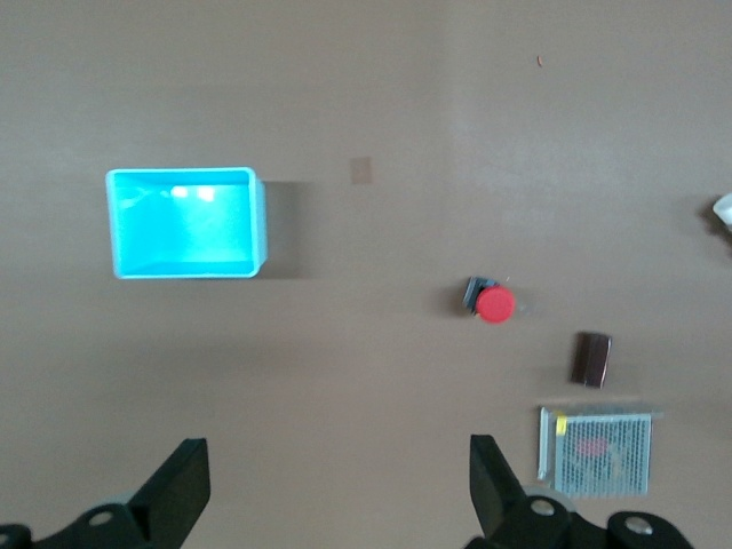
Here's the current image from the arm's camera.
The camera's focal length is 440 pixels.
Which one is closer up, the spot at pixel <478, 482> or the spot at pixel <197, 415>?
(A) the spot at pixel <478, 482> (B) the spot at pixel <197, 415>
(A) the spot at pixel <478, 482>
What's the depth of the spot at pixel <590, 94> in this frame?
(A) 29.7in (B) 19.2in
(B) 19.2in
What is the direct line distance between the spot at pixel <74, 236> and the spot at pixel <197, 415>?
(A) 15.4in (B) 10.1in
(B) 10.1in
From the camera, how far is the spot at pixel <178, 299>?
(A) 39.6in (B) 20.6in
(B) 20.6in
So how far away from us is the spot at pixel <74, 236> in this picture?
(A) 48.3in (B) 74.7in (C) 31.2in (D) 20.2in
(D) 20.2in
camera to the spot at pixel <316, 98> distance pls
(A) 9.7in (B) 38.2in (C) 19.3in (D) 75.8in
(C) 19.3in
